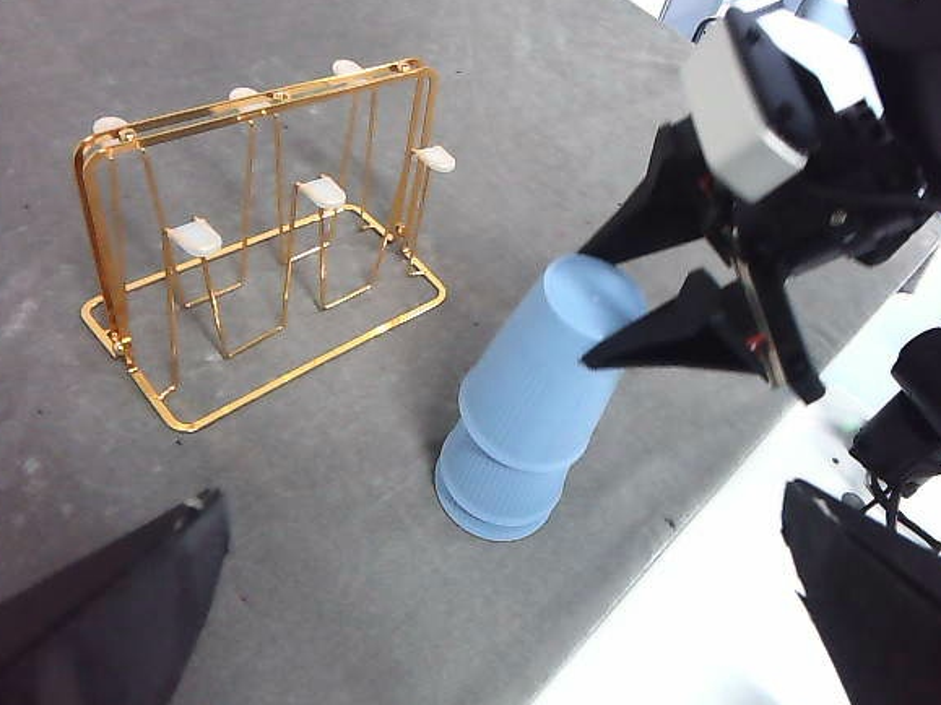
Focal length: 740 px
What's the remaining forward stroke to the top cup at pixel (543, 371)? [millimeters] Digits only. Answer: 229
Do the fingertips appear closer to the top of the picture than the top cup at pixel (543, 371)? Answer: no
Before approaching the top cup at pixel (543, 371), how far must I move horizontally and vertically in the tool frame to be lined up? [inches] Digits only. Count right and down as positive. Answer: (0.7, 3.0)
